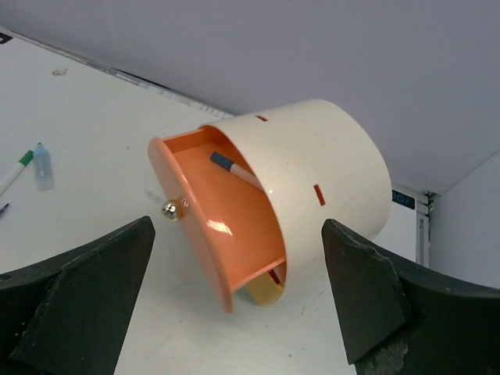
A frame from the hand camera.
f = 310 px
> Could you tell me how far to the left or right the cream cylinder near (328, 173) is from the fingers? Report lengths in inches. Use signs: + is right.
+3.5
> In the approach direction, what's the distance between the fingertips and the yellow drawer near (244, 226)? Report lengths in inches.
4.1
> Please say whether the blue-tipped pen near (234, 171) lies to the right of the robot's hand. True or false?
False
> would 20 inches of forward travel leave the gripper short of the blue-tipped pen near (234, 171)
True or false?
False
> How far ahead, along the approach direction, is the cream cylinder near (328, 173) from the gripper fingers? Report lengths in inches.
5.5
